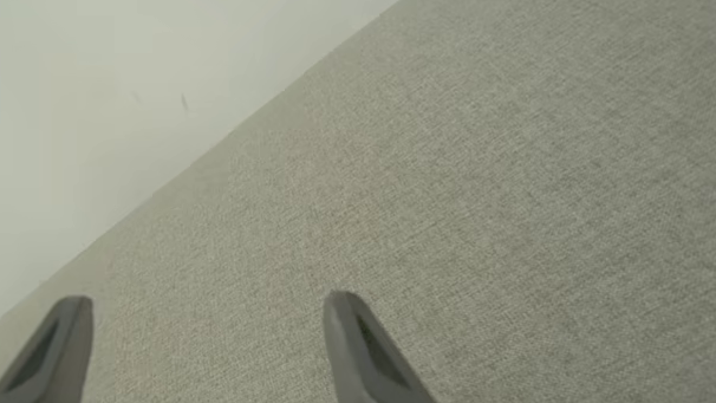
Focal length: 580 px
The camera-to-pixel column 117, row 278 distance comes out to 0.364 meters.
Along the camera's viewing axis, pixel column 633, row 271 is 0.180 meters out.
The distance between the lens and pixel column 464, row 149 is 0.256 meters.
